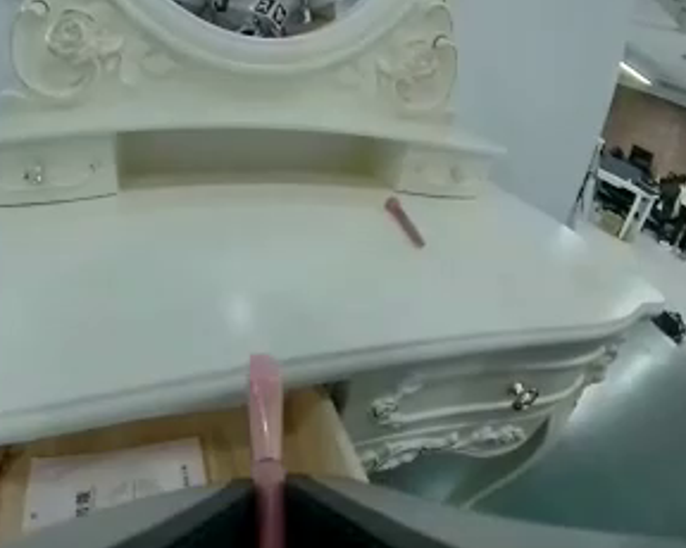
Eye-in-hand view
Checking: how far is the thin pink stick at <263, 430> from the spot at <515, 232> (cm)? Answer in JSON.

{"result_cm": 47.8}

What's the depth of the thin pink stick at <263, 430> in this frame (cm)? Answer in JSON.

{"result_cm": 12.8}

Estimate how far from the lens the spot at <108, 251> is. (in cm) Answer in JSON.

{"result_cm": 27.2}

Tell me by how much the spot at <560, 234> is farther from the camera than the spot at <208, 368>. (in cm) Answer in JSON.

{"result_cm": 35.8}

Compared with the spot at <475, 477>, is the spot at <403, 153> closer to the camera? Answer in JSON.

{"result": true}

